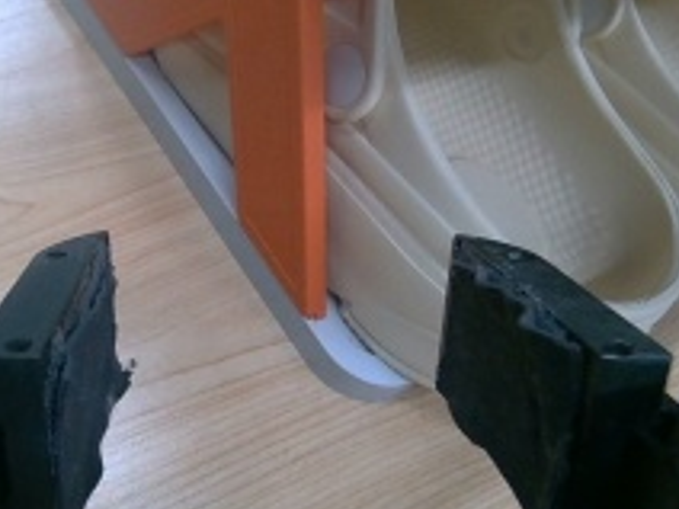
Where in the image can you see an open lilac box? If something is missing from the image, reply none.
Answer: none
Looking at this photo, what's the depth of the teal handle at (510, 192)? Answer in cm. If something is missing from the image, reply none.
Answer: none
